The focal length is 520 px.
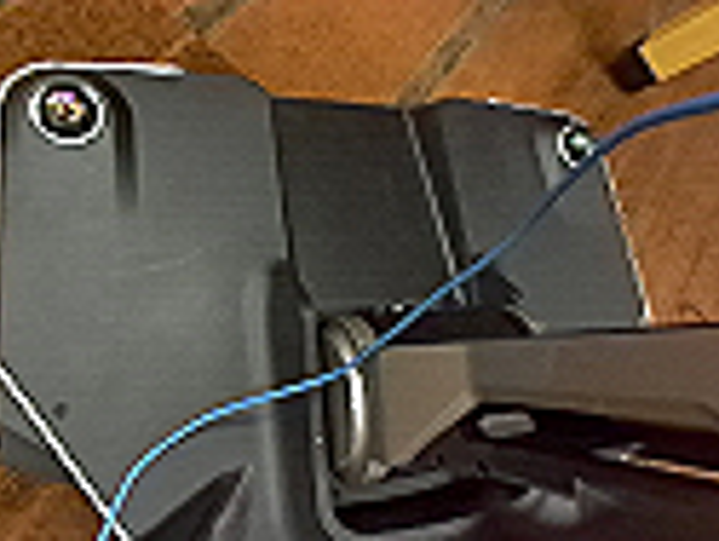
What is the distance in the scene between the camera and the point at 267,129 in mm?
469

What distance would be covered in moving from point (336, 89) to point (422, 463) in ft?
2.141

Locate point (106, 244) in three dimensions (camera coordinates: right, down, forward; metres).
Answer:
(-0.201, -0.021, 0.403)

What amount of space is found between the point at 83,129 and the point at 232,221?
13.7 cm

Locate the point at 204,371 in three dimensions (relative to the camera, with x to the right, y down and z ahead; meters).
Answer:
(-0.118, 0.076, 0.388)

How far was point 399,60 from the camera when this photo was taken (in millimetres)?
922

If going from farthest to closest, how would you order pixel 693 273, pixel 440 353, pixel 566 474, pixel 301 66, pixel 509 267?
pixel 693 273
pixel 301 66
pixel 509 267
pixel 440 353
pixel 566 474

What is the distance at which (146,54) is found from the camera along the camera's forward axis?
0.722m

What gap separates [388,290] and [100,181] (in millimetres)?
278

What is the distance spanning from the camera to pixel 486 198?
569mm

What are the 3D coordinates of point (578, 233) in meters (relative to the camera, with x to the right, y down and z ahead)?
(0.248, -0.043, 0.610)

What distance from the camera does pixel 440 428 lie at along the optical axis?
310 mm

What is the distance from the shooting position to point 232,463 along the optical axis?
0.375 m

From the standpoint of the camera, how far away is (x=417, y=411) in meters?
0.318

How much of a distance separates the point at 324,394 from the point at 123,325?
16.2cm

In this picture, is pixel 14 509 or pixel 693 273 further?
pixel 693 273

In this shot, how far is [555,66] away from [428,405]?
99.5 centimetres

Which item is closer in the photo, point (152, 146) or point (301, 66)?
point (152, 146)

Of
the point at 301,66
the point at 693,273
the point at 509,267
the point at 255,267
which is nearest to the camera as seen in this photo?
the point at 255,267

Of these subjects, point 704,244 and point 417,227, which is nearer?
point 417,227

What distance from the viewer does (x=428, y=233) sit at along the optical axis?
1.836ft

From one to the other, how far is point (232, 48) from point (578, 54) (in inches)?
29.82

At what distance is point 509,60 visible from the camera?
1.031 meters
